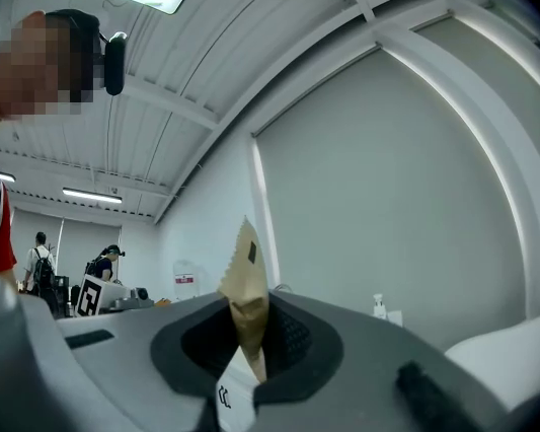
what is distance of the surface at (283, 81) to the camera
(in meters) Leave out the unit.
1.16
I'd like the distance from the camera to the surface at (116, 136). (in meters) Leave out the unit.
1.24
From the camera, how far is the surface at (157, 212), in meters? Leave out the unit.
3.34
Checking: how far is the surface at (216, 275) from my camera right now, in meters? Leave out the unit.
1.39
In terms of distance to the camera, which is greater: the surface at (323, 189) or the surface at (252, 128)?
surface at (252, 128)
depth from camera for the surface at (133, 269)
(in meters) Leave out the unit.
2.83
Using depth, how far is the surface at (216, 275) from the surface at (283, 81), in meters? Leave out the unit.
1.97
